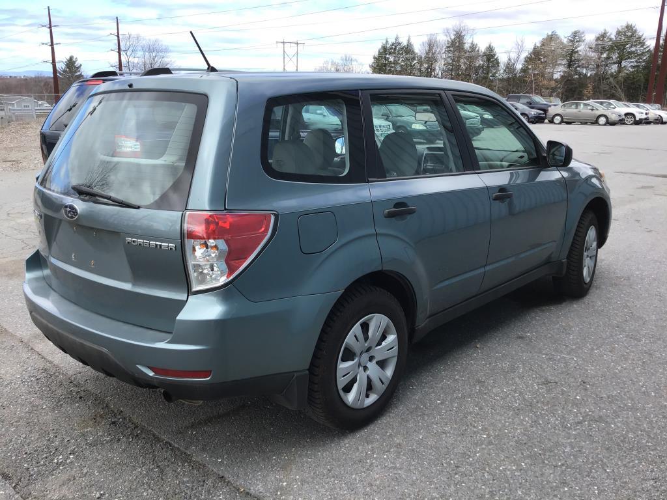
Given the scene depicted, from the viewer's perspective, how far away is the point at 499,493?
2512 millimetres

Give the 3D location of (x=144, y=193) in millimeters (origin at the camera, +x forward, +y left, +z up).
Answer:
(2531, 814, 242)

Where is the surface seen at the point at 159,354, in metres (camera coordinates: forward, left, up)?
(2.43, 0.72, -0.43)

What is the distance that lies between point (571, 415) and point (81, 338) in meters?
2.50

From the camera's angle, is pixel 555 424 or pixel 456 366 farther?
pixel 456 366

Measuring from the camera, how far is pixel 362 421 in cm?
300

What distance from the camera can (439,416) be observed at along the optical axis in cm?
312

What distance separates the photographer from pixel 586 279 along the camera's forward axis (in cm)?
498

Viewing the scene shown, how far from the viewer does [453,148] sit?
360cm

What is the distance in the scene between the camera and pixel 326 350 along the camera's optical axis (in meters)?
2.71

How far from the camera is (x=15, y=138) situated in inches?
736

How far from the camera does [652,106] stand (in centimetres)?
4212

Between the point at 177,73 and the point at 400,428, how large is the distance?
7.17 feet

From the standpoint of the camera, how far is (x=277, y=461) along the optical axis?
2764 mm

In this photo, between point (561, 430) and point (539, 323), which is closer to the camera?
point (561, 430)

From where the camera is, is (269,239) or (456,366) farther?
(456,366)

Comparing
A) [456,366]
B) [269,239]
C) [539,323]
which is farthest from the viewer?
[539,323]

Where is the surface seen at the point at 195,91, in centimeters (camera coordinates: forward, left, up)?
(256, 60, 69)

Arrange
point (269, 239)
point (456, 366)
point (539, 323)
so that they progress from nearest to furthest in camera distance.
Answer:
point (269, 239)
point (456, 366)
point (539, 323)

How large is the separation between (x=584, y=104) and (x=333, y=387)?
1506 inches

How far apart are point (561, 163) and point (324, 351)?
2.64 metres

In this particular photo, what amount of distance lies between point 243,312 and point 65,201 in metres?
1.11

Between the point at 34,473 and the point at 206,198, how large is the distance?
149cm
